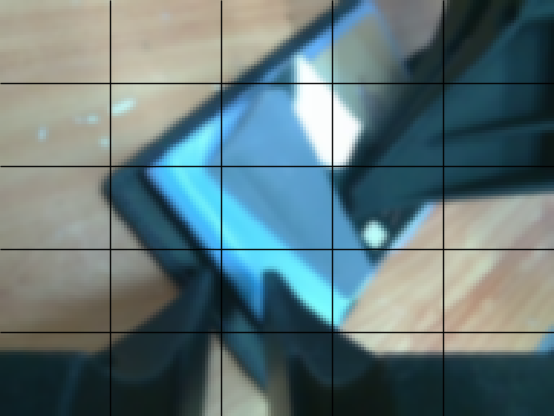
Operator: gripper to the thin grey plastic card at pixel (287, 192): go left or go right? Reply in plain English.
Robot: Pretty sure it's right.
